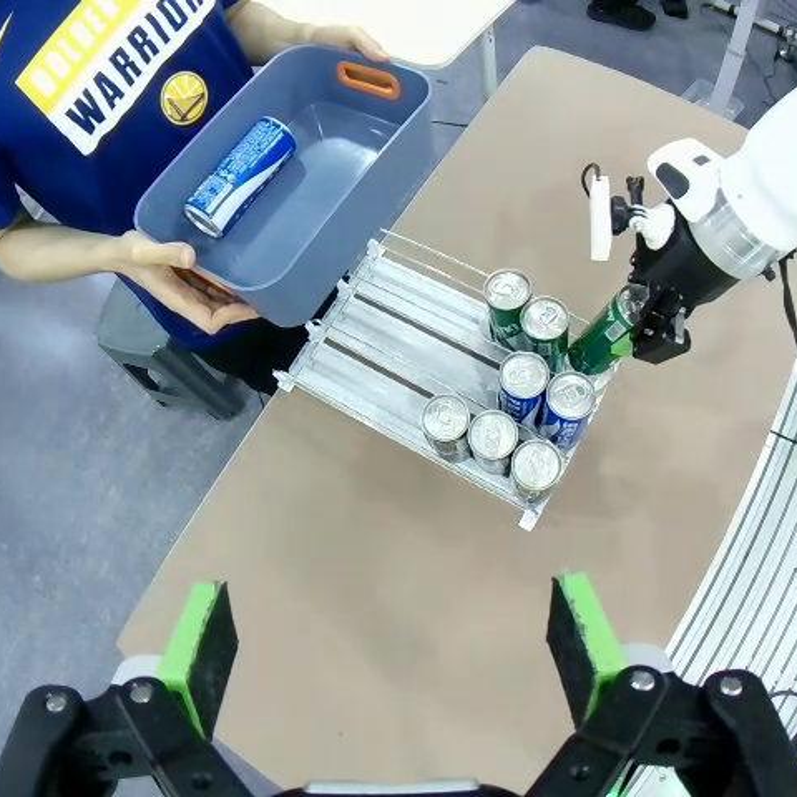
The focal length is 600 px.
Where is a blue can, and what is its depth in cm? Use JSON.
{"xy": [573, 394], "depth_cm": 58.4}
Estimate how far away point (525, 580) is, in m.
0.672
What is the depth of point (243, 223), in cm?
60.2
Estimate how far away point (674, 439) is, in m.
0.689
